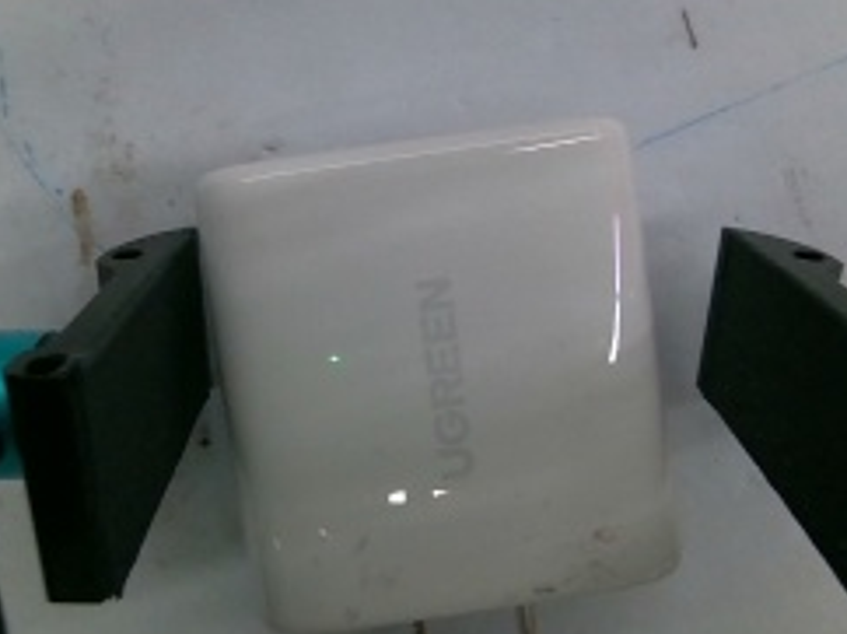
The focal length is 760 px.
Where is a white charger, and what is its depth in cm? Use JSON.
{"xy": [442, 383], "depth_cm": 8.5}
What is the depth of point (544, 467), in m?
0.09
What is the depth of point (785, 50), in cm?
10.3
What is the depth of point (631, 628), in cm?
10.5
